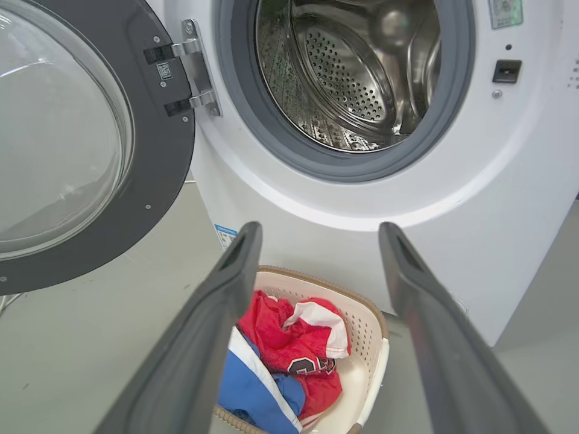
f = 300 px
Please report the distance between the lens and the hinge seen at column 196, row 67. [centimeters] Format: JSON
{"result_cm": 45.2}
Need to know how much deeper the spot at pixel column 97, row 18 is than the spot at pixel column 564, row 78. [centimeters] Format: JSON
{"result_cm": 11.5}
Can you tell how far the spot at pixel column 44, row 108 is from the camera (centimeters)? Format: JSON
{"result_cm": 35.7}
Which of the spot at pixel column 488, row 179 and the spot at pixel column 199, row 208 is the camera farther from? Format: JSON
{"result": "spot at pixel column 199, row 208"}
Estimate, in the real 3D scene, the distance from the hinge seen at column 196, row 67 to the spot at pixel column 97, row 18. [centimeters] Format: JSON
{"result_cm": 13.1}
whether the spot at pixel column 395, row 381 is farther from the viewer than the spot at pixel column 383, row 49
Format: JSON
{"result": false}
distance the spot at pixel column 488, row 179 and the spot at pixel column 199, row 208
[centimeters] Format: JSON
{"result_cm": 88.9}
In the actual world, the spot at pixel column 395, row 381 is how far from the spot at pixel column 44, row 108 (centimeters)? Format: JSON
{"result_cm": 64.4}
